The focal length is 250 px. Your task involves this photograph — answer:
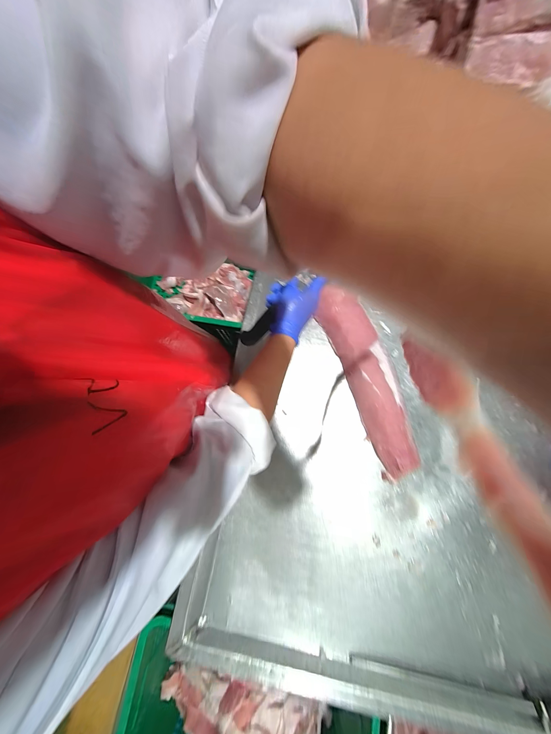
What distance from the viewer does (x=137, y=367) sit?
0.235m

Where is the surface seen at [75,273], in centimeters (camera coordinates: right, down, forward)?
(-14.5, -6.8, 17.8)

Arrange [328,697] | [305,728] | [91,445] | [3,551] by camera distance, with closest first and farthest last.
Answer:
[3,551], [91,445], [328,697], [305,728]

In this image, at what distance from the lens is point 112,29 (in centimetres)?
10.4

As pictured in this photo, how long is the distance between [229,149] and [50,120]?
0.300ft

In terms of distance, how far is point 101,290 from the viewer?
0.201 meters

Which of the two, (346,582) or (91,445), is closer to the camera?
(91,445)

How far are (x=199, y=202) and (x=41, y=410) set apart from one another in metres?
0.160

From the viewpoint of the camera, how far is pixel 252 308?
2.014 ft

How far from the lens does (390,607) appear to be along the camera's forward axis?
46.4 centimetres

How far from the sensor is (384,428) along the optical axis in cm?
51.2

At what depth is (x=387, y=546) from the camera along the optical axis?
0.498 m

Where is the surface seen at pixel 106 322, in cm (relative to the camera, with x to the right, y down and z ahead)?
(-14.1, -3.8, 20.6)

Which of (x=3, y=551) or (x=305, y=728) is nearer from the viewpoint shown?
(x=3, y=551)

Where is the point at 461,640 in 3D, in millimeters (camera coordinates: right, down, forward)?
(338, 497, 448)

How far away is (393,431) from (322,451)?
15.3cm

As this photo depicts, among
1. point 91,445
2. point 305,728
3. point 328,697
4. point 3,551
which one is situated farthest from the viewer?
point 305,728

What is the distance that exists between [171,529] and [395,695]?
0.540 m

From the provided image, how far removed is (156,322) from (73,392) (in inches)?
4.82

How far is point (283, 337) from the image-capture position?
38.6cm

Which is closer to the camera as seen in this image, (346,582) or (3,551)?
(3,551)

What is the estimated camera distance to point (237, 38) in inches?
3.14

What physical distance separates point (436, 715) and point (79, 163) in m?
0.825
